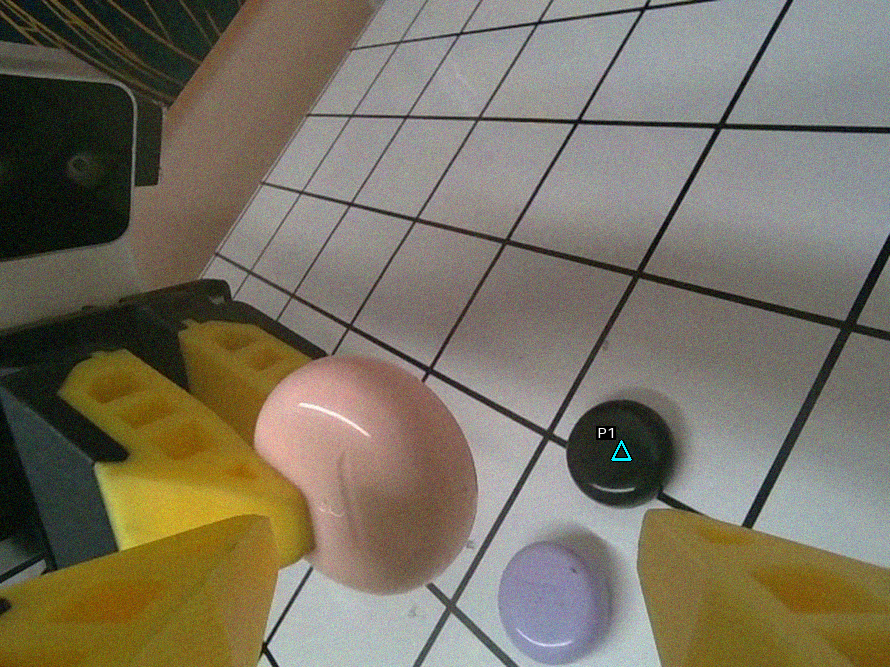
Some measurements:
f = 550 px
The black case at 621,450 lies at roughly 24.2 cm from the camera.
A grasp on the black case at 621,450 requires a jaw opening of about 4.6 cm.
